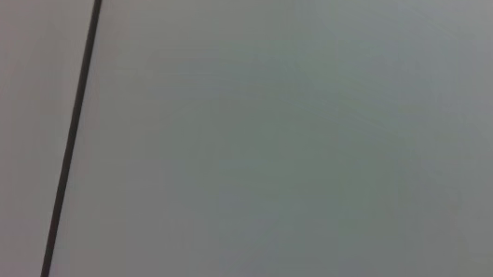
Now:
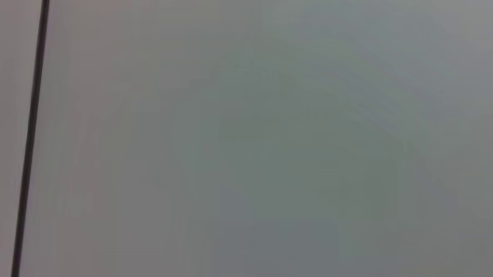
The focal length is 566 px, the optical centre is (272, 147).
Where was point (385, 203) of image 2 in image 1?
[416, 242]
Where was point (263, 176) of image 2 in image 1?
[297, 205]
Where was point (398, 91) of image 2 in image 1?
[437, 129]
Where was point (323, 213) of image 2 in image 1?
[354, 247]
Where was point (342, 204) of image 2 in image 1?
[373, 239]
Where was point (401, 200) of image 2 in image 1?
[432, 240]
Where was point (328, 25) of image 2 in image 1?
[373, 57]
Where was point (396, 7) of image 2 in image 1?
[441, 45]
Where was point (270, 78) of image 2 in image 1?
[311, 106]
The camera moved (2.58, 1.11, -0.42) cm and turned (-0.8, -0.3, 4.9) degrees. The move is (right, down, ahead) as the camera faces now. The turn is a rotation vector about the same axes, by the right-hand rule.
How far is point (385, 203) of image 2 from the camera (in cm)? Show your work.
In image 1: (416, 242)
Lens distortion: small
Corrected for the turn = (416, 242) rotated by (0.8, 0.3, -4.9) degrees = (426, 221)
Disparity in x = 426 − 385 = 41 px
Pixels from centre = 426 − 272 = 154 px
Depth = (focal length × move right − pixels from centre × move ahead) / disparity = (566 × 2.58 − 154 × (-0.42)) / 41 = (1460.28 − (-64.68)) / 41 = 1524.96 / 41 = 37.2 cm
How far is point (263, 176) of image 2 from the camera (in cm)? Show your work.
In image 1: (297, 205)
Lens distortion: small
Corrected for the turn = (297, 205) rotated by (0.8, 0.3, -4.9) degrees = (304, 195)
Disparity in x = 304 − 263 = 41 px
Pixels from centre = 304 − 272 = 32 px
Depth = (focal length × move right − pixels from centre × move ahead) / disparity = (566 × 2.58 − 32 × (-0.42)) / 41 = (1460.28 − (-13.44)) / 41 = 1473.72 / 41 = 35.9 cm
